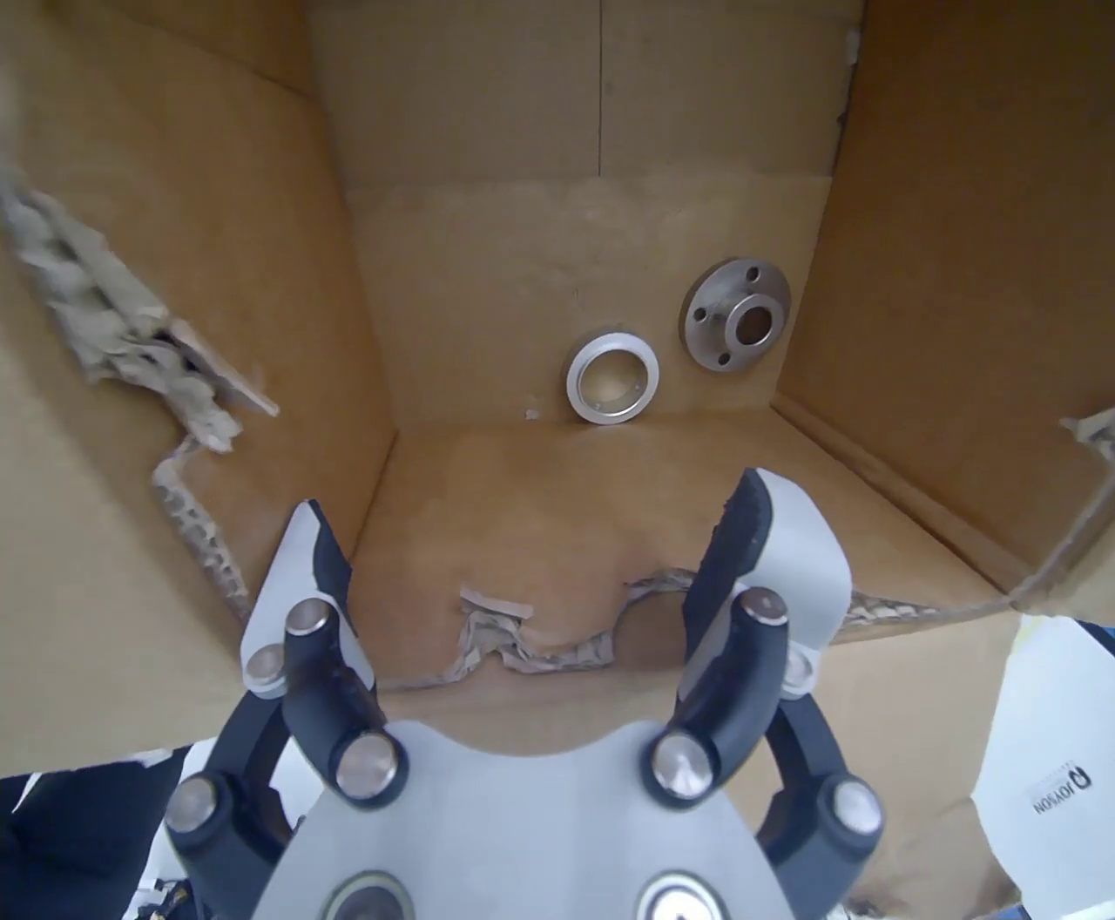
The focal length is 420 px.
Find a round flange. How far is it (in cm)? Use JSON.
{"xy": [733, 317], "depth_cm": 19.8}
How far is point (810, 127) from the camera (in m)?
0.170
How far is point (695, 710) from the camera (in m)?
0.061
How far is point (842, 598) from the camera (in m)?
0.074
